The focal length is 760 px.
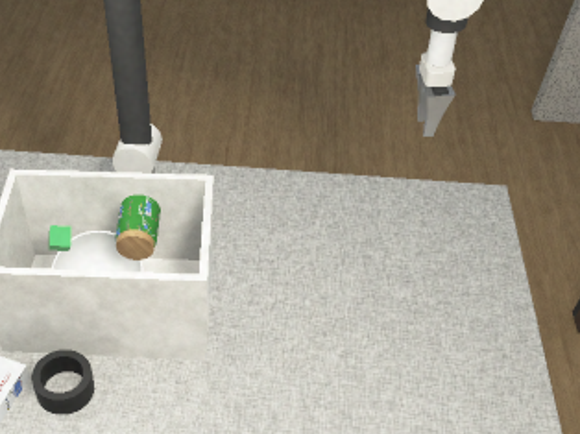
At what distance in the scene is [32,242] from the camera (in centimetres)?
148.1

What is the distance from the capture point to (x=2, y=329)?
4.210 feet

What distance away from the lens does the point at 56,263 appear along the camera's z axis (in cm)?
133.6

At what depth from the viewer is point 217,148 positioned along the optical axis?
9.346ft

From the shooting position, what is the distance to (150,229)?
1.30 metres

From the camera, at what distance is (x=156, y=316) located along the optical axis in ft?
4.16

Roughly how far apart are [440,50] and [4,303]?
840 mm

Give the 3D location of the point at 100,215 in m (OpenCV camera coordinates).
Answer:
(-0.366, -0.005, 1.436)

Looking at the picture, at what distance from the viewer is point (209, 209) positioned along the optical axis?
52.31 inches

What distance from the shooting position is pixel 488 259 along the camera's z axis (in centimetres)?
160.7

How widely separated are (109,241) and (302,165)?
4.937 ft

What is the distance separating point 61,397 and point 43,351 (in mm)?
146

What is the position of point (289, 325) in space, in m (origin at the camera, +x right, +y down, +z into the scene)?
(-0.003, 0.207, 1.435)

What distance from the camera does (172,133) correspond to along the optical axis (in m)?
2.89

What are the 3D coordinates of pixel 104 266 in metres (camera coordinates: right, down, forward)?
(-0.349, 0.093, 1.391)
